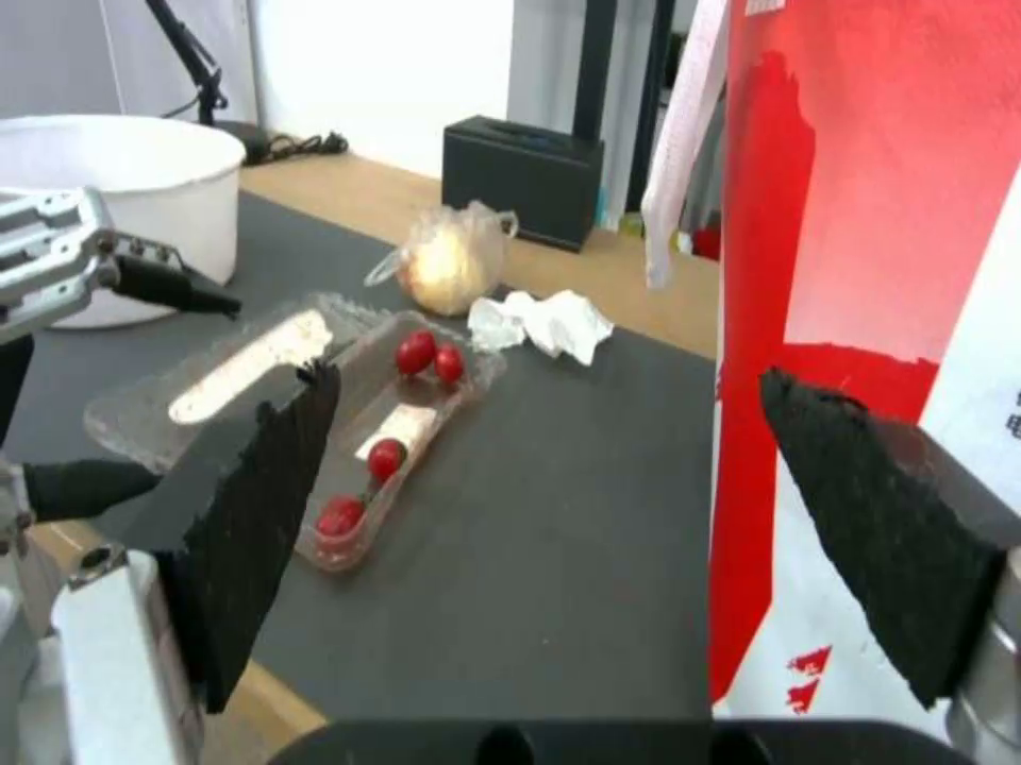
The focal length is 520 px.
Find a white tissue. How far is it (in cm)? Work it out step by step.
Pixel: (562, 322)
Edges: (470, 311), (611, 333)
Size in pixels = sqrt((611 - 470)^2 + (333 - 311)^2) = 143 px
Physical size ≈ 13.6 cm
Depth = focal length * physical size / size in pixels = 520 * 13.6 / 143 = 49.5 cm
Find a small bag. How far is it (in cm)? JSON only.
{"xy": [448, 264], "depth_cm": 49.3}
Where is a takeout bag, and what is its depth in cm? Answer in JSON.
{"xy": [873, 187], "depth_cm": 14.4}
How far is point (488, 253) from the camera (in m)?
0.513
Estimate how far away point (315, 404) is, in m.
0.108
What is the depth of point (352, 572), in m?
0.275
